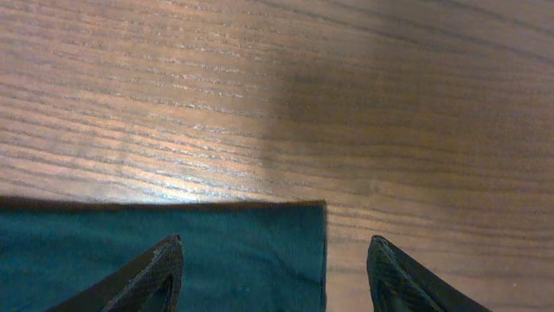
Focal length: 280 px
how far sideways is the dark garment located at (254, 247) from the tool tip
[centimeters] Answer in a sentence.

The off-center distance of the dark garment located at (254, 247) from the gripper centerline is 1.2 cm to the left.

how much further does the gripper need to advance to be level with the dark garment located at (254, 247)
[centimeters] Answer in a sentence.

Moving straight along its axis, the tool tip reaches the level of the dark garment located at (254, 247) after 5.5 cm.

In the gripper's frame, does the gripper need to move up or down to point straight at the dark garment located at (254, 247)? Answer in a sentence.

To aim directly at the dark garment located at (254, 247), the end effector must shift, in its own frame, down.

